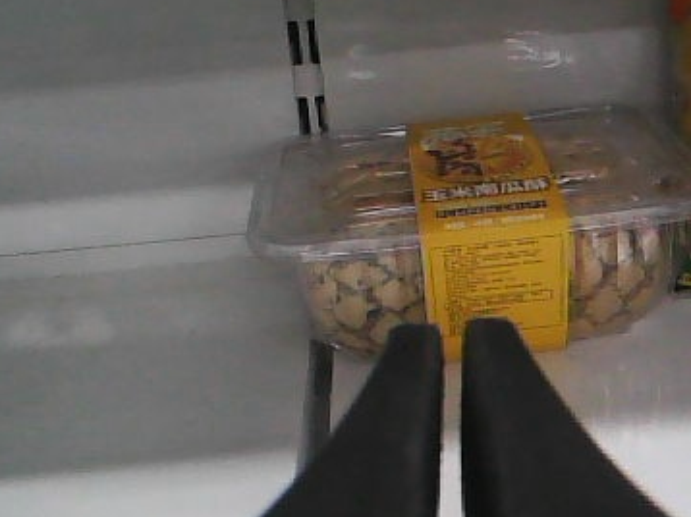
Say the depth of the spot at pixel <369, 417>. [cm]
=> 9
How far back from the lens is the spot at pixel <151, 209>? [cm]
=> 64
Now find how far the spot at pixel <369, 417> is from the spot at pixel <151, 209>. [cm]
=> 56
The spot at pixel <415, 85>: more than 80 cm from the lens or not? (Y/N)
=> N
